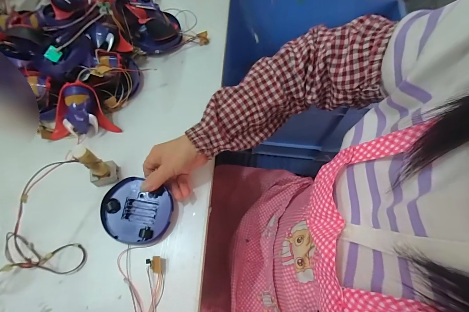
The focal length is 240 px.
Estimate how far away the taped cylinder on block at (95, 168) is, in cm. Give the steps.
Edges: (71, 154), (119, 179)
Physical span ≈ 8.6 cm
Span in the image = √((119 - 71)² + (179 - 154)²) = 54 px
Depth = focal length × physical span / span in the image = 240 × 8.6 / 54 = 38.2 cm
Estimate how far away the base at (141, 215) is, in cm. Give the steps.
Edges: (100, 210), (173, 210)
Physical span ≈ 11.8 cm
Span in the image = 173 - 100 = 73 px
Depth = focal length × physical span / span in the image = 240 × 11.8 / 73 = 38.8 cm
